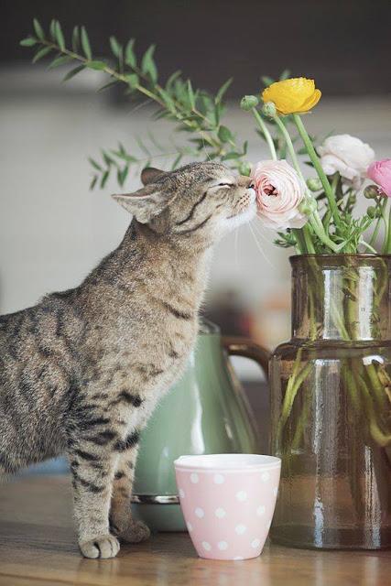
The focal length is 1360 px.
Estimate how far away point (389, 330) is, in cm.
120.2
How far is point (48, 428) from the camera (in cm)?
126.4
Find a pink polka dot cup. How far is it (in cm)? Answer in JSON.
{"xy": [228, 502], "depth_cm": 109.8}
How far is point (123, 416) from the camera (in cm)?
120.9
